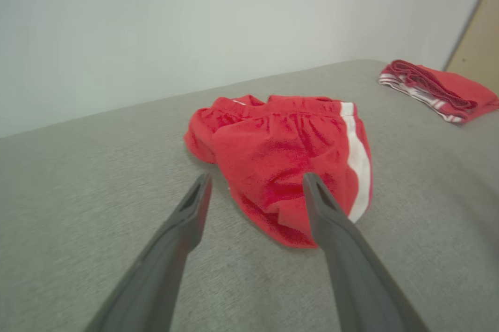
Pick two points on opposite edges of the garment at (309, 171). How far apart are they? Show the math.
Real size ≈ 13.8 cm
Endpoints: (220, 170), (371, 172)
Size in pixels = √((371 - 220)² + (172 - 170)²) = 151 px
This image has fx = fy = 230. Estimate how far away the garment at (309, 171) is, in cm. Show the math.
Distance from the camera = focal length · real size / size in pixels = 230 · 13.8 / 151 = 21.0 cm
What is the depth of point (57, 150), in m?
0.274
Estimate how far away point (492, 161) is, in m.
0.300
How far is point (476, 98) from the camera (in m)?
0.368
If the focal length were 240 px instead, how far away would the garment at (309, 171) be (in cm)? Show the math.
Distance from the camera = focal length · real size / size in pixels = 240 · 13.8 / 151 = 21.9 cm
